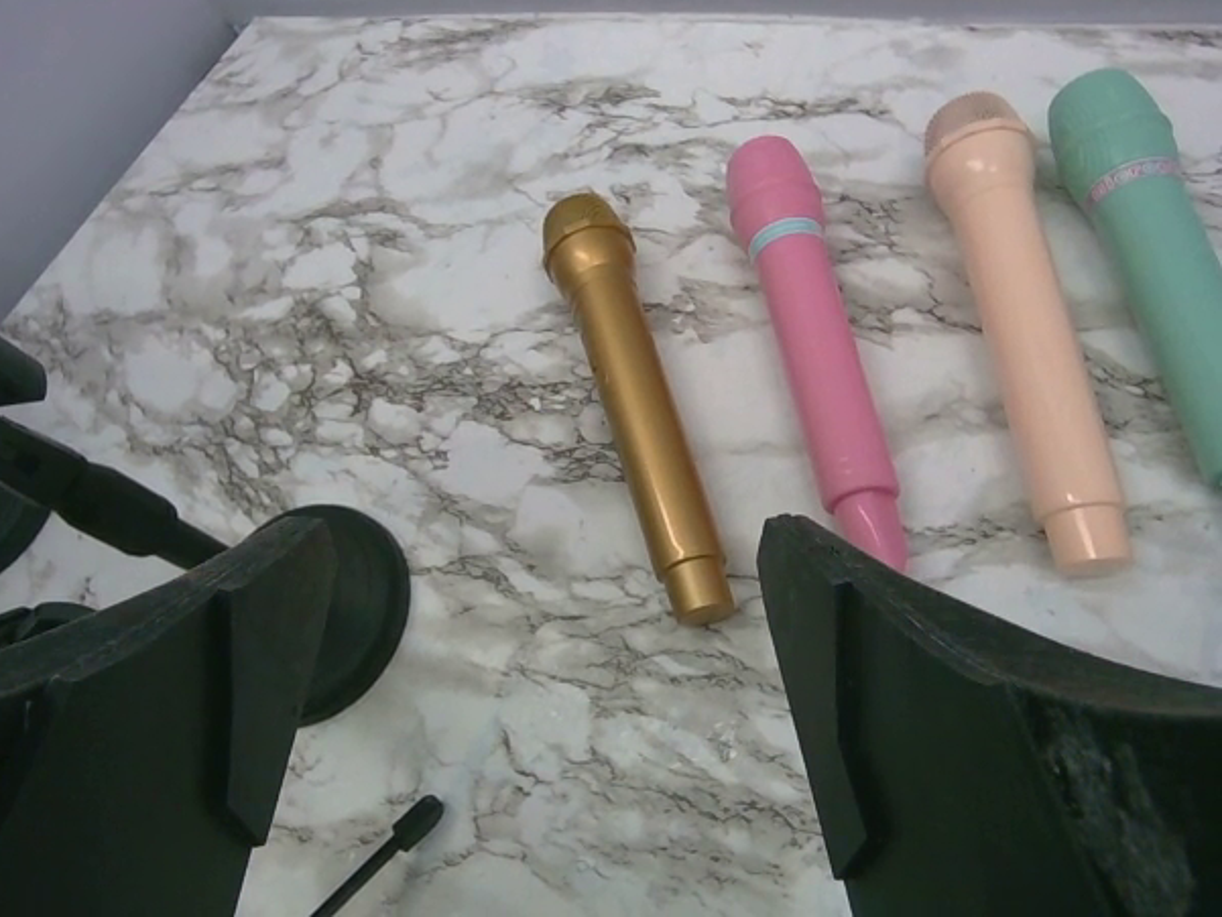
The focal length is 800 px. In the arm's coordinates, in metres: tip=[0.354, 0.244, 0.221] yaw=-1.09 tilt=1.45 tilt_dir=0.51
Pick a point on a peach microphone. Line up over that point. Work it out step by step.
Peach microphone: at (1029, 328)
Going straight down, the gripper lands at: (710, 753)
Error right in the picture: about 0.153 m
Error up in the picture: about 0.147 m
Picture right, in the arm's axes = (cos(yaw), sin(yaw)) = (cos(-1.09), sin(-1.09)) = (0.462, -0.887)
Picture up, in the arm's axes = (-sin(yaw), cos(yaw)) = (0.887, 0.462)
Move = error right * picture right + error up * picture up = 0.153 * (0.462, -0.887) + 0.147 * (0.887, 0.462) = (0.201, -0.068) m
Target = tip + move = (0.354, 0.244) + (0.201, -0.068) = (0.555, 0.176) m
Length of the move = sqrt(0.201^2 + (-0.068)^2) = 0.212 m
Already lined up (within 0.02 m)? 0.212 >= 0.02, so no
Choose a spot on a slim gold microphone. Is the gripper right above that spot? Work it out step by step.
Slim gold microphone: at (637, 405)
Going straight down, the gripper lands at: (710, 753)
Error right in the picture: about -0.012 m
Error up in the picture: about 0.143 m
Picture right, in the arm's axes = (cos(yaw), sin(yaw)) = (cos(-1.09), sin(-1.09)) = (0.462, -0.887)
Picture up, in the arm's axes = (-sin(yaw), cos(yaw)) = (0.887, 0.462)
Move = error right * picture right + error up * picture up = -0.012 * (0.462, -0.887) + 0.143 * (0.887, 0.462) = (0.121, 0.077) m
Target = tip + move = (0.354, 0.244) + (0.121, 0.077) = (0.475, 0.321) m
Length of the move = sqrt(0.121^2 + 0.077^2) = 0.143 m
Lined up (within 0.02 m)? 0.143 >= 0.02, so no
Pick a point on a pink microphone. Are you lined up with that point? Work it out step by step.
Pink microphone: at (812, 338)
Going straight down, the gripper lands at: (710, 753)
Error right in the picture: about 0.068 m
Error up in the picture: about 0.161 m
Picture right, in the arm's axes = (cos(yaw), sin(yaw)) = (cos(-1.09), sin(-1.09)) = (0.462, -0.887)
Picture up, in the arm's axes = (-sin(yaw), cos(yaw)) = (0.887, 0.462)
Move = error right * picture right + error up * picture up = 0.068 * (0.462, -0.887) + 0.161 * (0.887, 0.462) = (0.174, 0.014) m
Target = tip + move = (0.354, 0.244) + (0.174, 0.014) = (0.528, 0.258) m
Length of the move = sqrt(0.174^2 + 0.014^2) = 0.175 m
Lined up (within 0.02 m)? 0.175 >= 0.02, so no
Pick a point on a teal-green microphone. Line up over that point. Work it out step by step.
Teal-green microphone: at (1141, 247)
Going straight down, the gripper lands at: (710, 753)
Error right in the picture: about 0.207 m
Error up in the picture: about 0.178 m
Picture right, in the arm's axes = (cos(yaw), sin(yaw)) = (cos(-1.09), sin(-1.09)) = (0.462, -0.887)
Picture up, in the arm's axes = (-sin(yaw), cos(yaw)) = (0.887, 0.462)
Move = error right * picture right + error up * picture up = 0.207 * (0.462, -0.887) + 0.178 * (0.887, 0.462) = (0.254, -0.101) m
Target = tip + move = (0.354, 0.244) + (0.254, -0.101) = (0.608, 0.143) m
Length of the move = sqrt(0.254^2 + (-0.101)^2) = 0.273 m
Already lined up (within 0.02 m)? 0.273 >= 0.02, so no
